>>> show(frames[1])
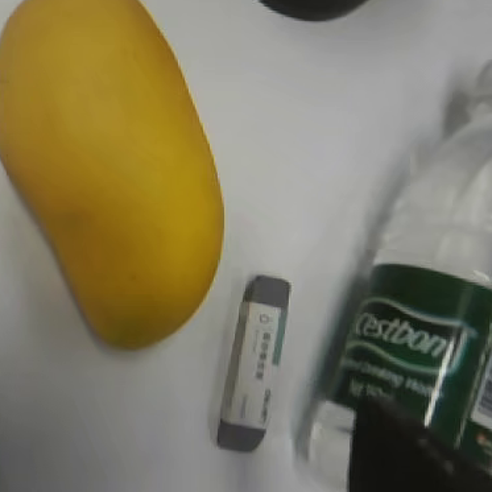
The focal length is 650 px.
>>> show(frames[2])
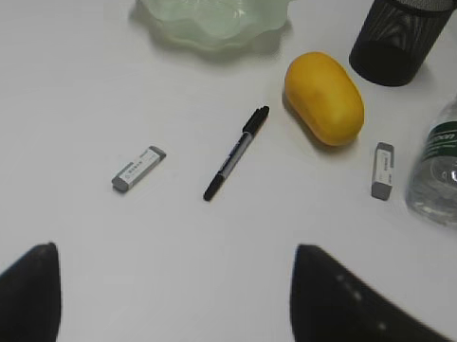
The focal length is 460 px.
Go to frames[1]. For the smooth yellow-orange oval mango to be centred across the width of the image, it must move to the right.
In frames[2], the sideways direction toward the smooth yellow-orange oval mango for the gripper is right.
